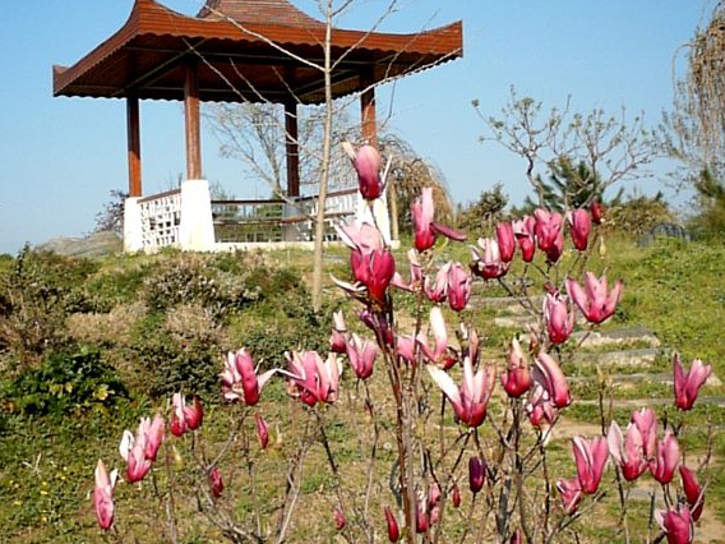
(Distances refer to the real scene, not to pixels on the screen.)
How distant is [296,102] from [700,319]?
24.3 ft

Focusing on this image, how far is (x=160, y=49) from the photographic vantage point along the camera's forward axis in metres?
11.4

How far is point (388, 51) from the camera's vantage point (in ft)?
39.6

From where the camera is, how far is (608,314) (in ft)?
5.40

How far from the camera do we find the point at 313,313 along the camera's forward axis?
7961mm

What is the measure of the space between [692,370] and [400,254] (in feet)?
32.1

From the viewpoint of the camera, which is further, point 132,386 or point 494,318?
point 494,318

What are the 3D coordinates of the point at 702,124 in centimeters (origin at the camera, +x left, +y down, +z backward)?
(-436, -189, -1241)

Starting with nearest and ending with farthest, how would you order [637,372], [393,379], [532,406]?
1. [393,379]
2. [532,406]
3. [637,372]

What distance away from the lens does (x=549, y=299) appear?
1.65 meters

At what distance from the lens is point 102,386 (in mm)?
6296

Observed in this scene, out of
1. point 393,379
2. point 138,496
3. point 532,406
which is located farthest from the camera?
point 138,496

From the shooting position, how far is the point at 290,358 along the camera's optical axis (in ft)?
5.82

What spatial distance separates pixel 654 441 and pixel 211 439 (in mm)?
4662

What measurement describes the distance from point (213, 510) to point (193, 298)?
6.58m

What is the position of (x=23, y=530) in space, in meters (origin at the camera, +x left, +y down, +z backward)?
(1.70, 1.30, -4.84)

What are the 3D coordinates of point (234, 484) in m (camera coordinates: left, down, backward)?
(0.72, 1.19, -5.42)

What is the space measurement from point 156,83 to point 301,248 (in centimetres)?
364

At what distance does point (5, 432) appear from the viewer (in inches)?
231

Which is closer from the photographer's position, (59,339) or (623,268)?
(59,339)

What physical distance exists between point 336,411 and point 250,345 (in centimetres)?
93

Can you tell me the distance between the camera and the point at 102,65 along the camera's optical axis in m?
12.3

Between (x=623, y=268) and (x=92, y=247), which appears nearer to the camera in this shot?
(x=623, y=268)
